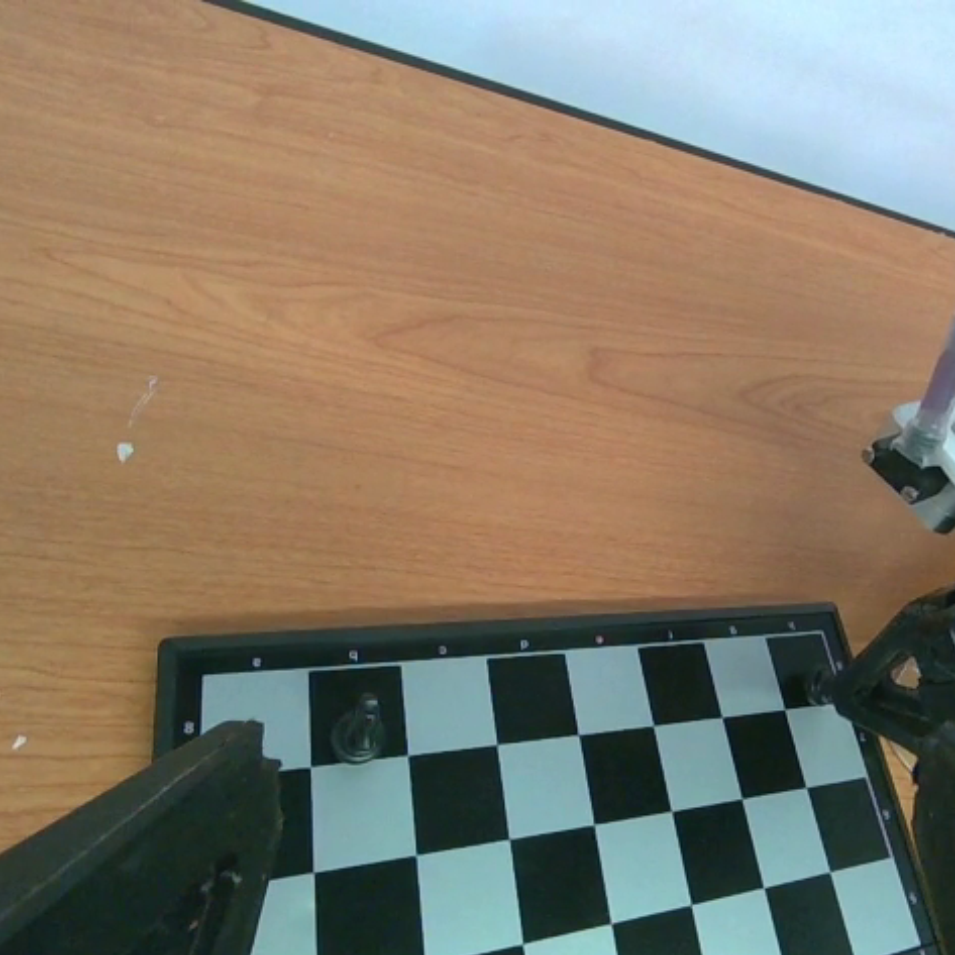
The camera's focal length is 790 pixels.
Operator: Determine how far the end effector tips are from the board at pixel (600, 792). Tell me briefly.
Robot: Looks like 20.5cm.
